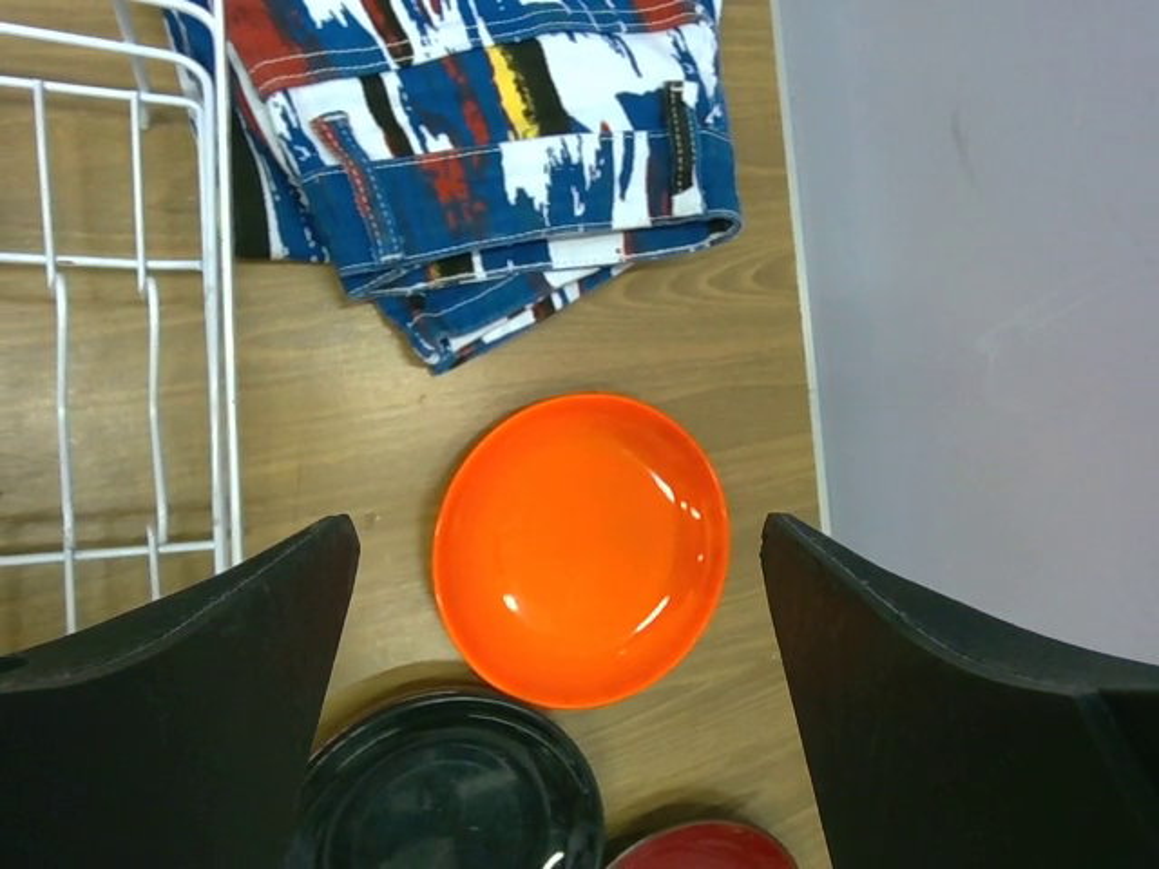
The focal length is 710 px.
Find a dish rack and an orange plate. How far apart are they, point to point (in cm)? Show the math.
Dish rack: pixel (191, 89), depth ≈ 28.1 cm
Orange plate: pixel (582, 560), depth ≈ 35.1 cm
Offset across the image ≈ 25.4 cm
Depth offset = 35.1 - 28.1 = 7.0 cm
Total distance = √(offset across the image² + depth offset²) = √(25.4² + 7.0²) = 26.3 cm
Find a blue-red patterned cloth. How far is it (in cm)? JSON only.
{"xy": [480, 154], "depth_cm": 29.0}
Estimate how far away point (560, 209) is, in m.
0.299
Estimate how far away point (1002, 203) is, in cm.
32.2
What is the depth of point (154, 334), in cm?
28.2
